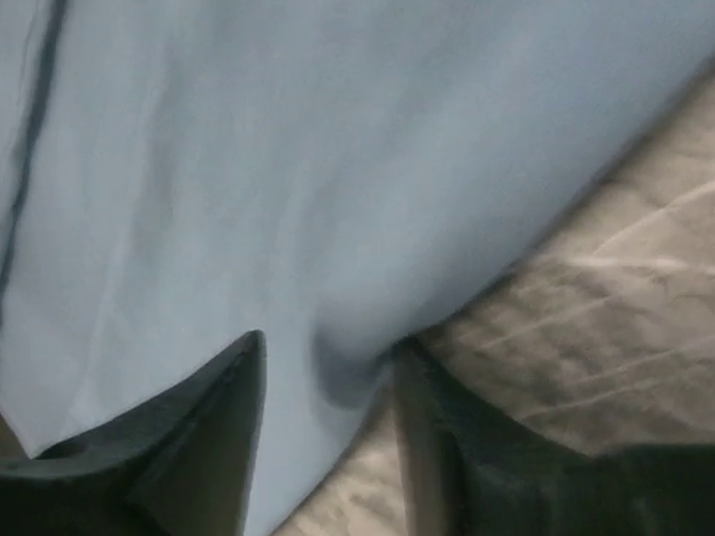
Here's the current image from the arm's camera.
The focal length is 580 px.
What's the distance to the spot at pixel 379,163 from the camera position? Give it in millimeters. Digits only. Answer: 135
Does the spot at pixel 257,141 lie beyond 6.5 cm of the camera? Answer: yes
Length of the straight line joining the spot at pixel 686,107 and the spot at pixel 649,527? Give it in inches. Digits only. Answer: 3.4
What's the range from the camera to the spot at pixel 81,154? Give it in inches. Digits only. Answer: 8.5
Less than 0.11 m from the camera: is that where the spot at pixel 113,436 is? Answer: yes
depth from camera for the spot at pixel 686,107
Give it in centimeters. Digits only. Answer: 9.6
